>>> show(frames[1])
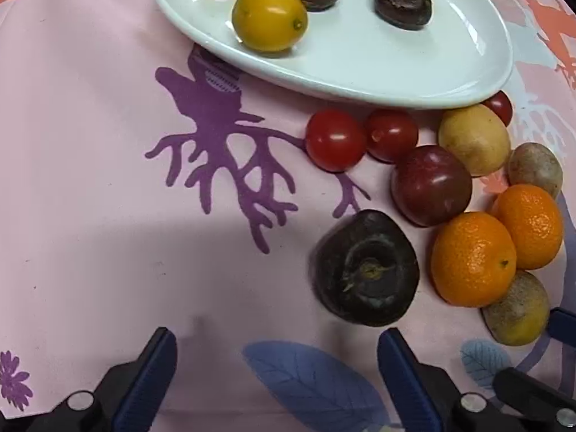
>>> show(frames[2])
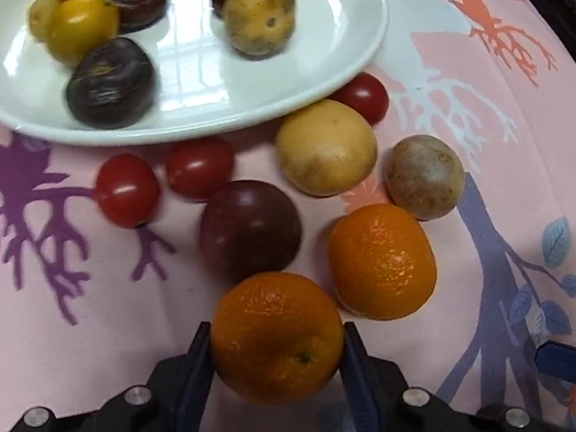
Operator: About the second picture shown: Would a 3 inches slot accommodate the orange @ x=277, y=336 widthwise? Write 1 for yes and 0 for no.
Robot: 1
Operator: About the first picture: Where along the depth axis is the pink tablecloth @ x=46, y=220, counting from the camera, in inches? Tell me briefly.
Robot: 5.9 inches, roughly.
